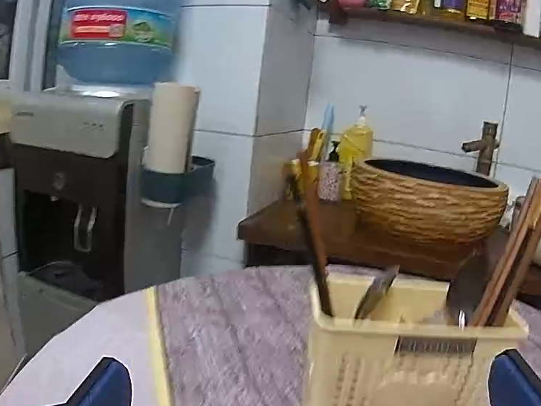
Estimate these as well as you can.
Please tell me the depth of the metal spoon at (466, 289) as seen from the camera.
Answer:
approximately 0.310m
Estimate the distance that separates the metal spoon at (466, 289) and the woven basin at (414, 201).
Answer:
approximately 0.588m
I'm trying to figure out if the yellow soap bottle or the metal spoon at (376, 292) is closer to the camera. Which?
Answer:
the metal spoon
